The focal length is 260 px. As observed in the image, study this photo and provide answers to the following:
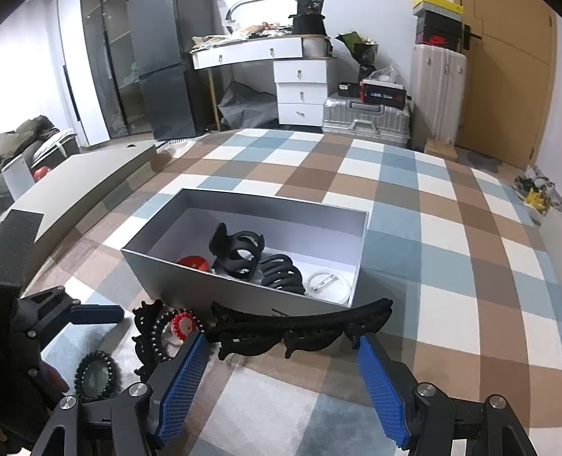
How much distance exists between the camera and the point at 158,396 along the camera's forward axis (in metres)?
0.062

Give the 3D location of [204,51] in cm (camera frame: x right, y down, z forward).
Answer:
(-53.4, -128.6, 152.1)

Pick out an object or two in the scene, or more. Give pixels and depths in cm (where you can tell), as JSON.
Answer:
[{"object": "coiled black tie", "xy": [282, 274]}, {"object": "long black hair clip", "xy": [298, 325], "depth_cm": 11.5}, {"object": "fridge", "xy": [161, 55], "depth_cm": 156.4}, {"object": "white disc", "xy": [328, 288], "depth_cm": 22.0}, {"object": "white dresser", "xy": [298, 90], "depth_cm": 154.6}]

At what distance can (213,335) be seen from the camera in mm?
113

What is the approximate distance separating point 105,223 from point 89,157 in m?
0.319

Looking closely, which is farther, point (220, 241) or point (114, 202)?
point (114, 202)

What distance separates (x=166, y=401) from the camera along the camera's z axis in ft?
0.201

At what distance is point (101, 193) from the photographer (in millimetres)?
365

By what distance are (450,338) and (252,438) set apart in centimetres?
17.5

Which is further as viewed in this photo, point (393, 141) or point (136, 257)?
point (393, 141)

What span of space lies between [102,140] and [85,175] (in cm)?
274.1

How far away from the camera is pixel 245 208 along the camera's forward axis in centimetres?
24.6

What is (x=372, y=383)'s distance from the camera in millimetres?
84

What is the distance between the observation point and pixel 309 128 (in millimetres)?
1704

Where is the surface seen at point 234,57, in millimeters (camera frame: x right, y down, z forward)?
(-311, -1168, 1492)

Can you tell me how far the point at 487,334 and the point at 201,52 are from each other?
207.7 cm

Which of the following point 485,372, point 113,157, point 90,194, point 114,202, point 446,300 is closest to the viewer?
point 485,372

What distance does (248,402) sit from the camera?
150mm
